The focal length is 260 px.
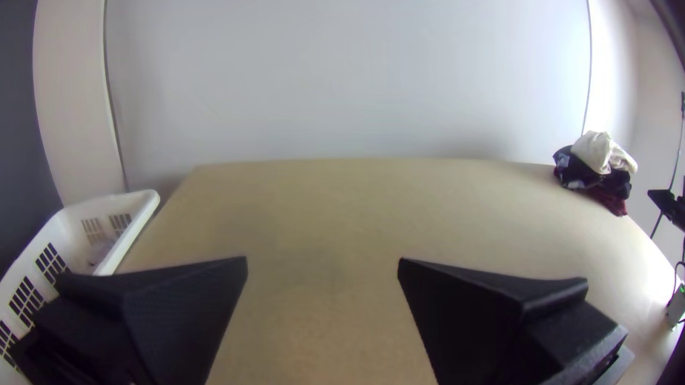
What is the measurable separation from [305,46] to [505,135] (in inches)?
27.68

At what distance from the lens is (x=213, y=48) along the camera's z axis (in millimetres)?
524

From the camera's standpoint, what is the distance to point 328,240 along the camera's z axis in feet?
1.07

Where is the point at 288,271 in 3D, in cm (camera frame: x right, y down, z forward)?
(-6.0, 8.9, 27.6)

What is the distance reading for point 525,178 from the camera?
553mm

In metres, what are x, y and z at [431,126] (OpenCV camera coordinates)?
(0.264, -0.192, 0.704)

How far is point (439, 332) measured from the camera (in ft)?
0.24

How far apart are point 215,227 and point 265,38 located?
1.590ft

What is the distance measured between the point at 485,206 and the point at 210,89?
2.282ft

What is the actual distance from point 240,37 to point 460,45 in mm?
603

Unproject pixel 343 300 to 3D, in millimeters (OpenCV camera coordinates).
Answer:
(2, 109, 242)

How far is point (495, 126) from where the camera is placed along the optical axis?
2.380 feet

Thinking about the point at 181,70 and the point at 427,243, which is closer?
the point at 427,243

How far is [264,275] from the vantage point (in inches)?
10.51

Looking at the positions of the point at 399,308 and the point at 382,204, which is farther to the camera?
the point at 382,204

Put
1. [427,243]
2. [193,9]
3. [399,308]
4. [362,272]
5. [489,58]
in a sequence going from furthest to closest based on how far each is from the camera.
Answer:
[489,58], [193,9], [427,243], [362,272], [399,308]

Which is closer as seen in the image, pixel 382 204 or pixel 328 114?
pixel 382 204

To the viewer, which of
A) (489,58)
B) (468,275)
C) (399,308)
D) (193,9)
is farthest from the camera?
(489,58)

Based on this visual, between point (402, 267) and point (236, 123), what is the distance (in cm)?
64.8

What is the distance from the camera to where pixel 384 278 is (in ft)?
0.89

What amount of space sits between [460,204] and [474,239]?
0.322 feet

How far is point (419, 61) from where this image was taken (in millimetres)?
611

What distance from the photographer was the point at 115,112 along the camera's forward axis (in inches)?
21.15
